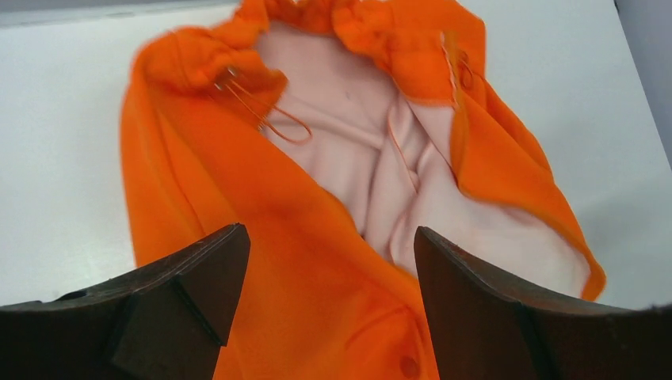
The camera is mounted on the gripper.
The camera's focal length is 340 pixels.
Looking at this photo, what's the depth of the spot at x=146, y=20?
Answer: 33.3 cm
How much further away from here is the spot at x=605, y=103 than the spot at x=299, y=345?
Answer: 23.4 cm
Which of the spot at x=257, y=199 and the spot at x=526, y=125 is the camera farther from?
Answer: The spot at x=526, y=125
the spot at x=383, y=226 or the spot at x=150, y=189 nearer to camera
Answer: The spot at x=150, y=189
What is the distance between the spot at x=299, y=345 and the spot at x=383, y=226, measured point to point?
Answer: 13.7 cm
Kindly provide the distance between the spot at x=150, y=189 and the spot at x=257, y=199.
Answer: 8.4 cm
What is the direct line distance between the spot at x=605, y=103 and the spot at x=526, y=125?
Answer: 16.8 cm
